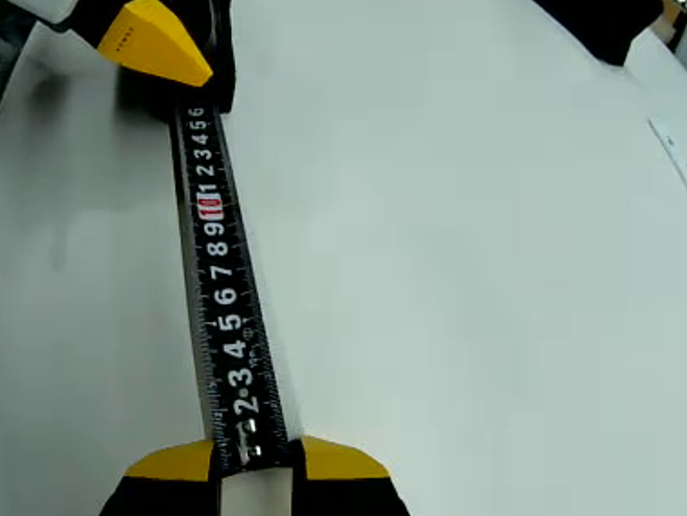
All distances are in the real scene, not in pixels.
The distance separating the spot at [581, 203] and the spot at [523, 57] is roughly 0.128 m.
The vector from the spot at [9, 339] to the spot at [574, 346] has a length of 0.254 m.
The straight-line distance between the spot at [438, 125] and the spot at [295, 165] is 0.082 m.
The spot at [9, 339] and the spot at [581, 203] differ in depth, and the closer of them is the spot at [9, 339].
